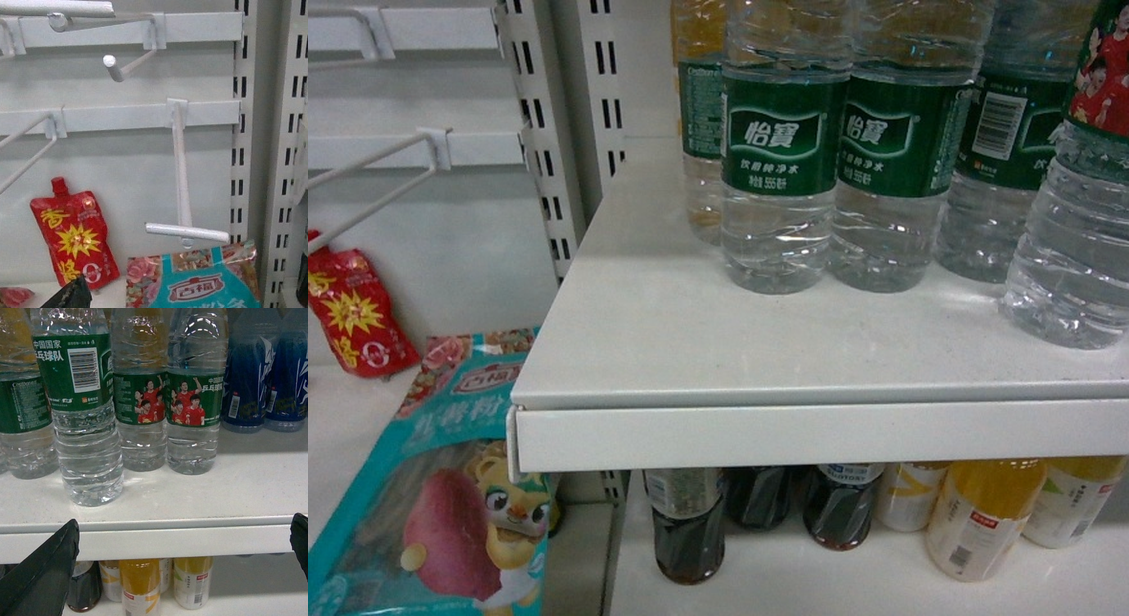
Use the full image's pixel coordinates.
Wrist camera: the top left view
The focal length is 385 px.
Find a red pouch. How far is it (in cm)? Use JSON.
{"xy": [73, 233], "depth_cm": 54.9}
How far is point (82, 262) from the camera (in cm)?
55.8
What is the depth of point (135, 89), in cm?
47.1
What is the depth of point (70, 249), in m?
0.552
